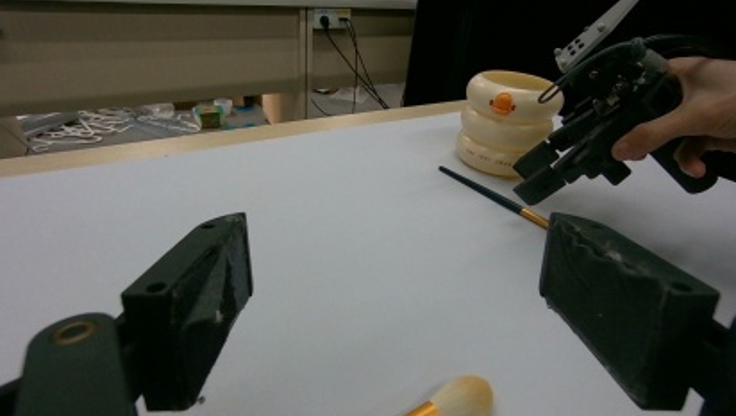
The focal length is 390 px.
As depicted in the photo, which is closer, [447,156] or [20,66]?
[447,156]

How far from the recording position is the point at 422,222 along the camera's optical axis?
362mm

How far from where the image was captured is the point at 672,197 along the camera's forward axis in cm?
43.6

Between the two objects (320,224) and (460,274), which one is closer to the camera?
(460,274)

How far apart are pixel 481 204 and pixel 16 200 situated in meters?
0.42

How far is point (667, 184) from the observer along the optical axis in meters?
0.46

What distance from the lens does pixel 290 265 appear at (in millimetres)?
298

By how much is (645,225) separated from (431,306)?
26.1 cm

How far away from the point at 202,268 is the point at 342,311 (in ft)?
0.65

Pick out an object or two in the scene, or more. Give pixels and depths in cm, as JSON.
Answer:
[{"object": "holder", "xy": [501, 118], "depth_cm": 41.0}]

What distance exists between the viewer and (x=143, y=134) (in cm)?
205.2

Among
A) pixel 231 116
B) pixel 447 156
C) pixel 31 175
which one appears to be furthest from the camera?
pixel 231 116

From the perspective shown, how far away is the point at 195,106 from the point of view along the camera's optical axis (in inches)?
90.60

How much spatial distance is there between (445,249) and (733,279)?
24.1 cm

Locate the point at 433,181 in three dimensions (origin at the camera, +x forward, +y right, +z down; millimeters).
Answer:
(429, 72, -30)

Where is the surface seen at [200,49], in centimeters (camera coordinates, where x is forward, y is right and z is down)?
(155.6, -67.5, -64.3)

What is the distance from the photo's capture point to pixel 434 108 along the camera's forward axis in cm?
71.1

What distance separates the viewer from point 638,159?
0.30m
